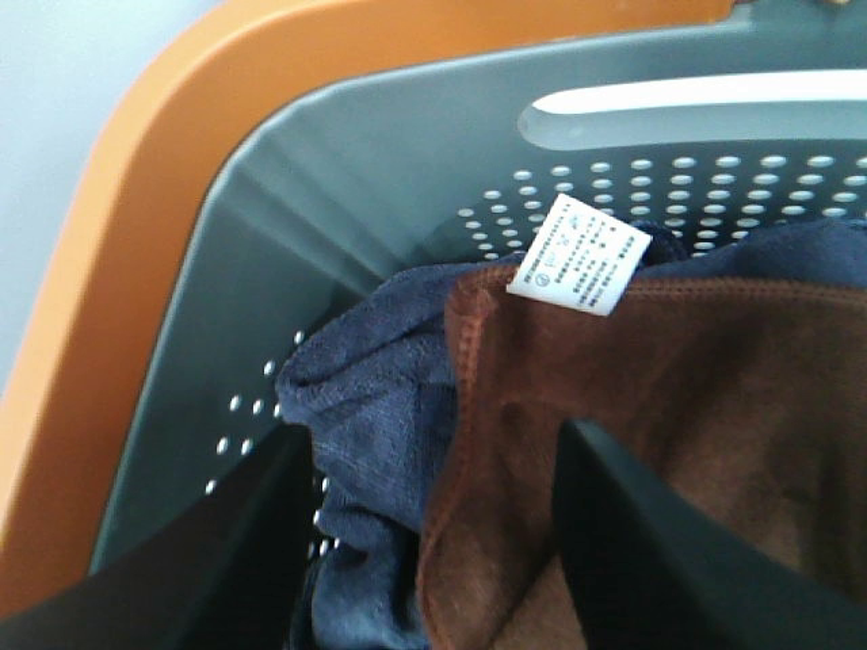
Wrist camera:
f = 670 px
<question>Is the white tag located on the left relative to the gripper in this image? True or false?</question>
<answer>False.</answer>
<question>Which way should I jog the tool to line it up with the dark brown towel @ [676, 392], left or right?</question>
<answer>My answer: right.</answer>
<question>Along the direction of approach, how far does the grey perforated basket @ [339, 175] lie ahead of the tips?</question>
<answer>6.6cm or so.</answer>
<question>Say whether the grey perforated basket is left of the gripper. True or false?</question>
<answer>True.</answer>
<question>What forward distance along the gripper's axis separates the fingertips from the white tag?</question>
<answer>Around 6.9cm to go.</answer>
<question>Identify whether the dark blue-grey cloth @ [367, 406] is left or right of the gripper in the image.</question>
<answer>Left, as far as I can tell.</answer>
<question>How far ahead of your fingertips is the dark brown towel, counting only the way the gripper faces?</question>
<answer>Close to 5.4cm.</answer>
